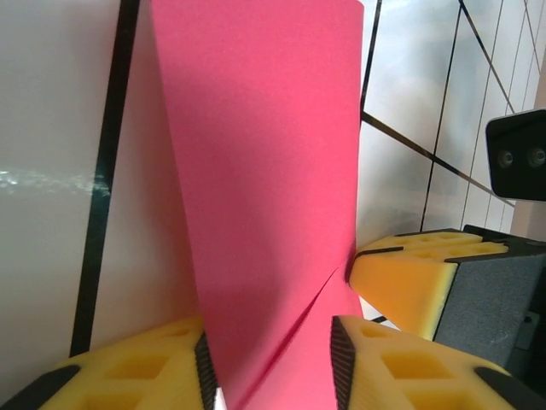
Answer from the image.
The pink paper at (260, 76) sits 94 mm from the camera.
Depth aside, aligning with the pink paper at (260, 76) needs a move of 5 mm left and 63 mm up.
